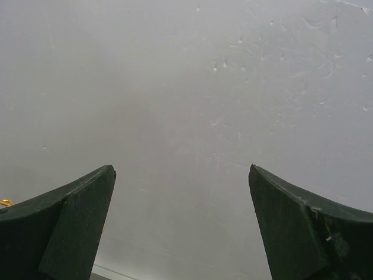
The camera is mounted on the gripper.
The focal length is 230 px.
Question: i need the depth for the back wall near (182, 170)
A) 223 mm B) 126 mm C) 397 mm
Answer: C

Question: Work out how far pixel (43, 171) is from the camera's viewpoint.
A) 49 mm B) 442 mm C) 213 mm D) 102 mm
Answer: B

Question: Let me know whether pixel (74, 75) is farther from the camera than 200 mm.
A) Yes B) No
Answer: A

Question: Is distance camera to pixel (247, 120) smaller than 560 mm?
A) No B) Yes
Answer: B

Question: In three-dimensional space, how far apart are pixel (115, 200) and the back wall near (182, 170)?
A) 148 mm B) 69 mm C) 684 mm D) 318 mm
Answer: A

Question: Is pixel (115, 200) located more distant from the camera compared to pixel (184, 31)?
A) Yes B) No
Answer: A

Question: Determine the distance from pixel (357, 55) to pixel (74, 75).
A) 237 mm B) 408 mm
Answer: B

